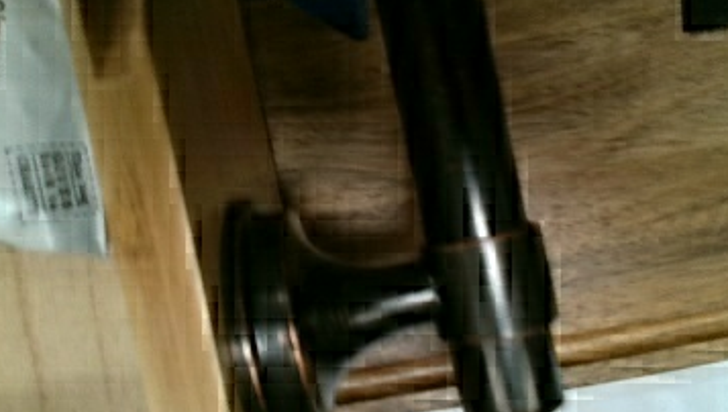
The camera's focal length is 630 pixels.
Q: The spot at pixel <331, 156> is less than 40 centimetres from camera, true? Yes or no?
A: Yes
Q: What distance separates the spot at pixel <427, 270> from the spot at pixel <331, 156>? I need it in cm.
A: 9
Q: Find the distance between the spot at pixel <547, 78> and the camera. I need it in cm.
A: 19
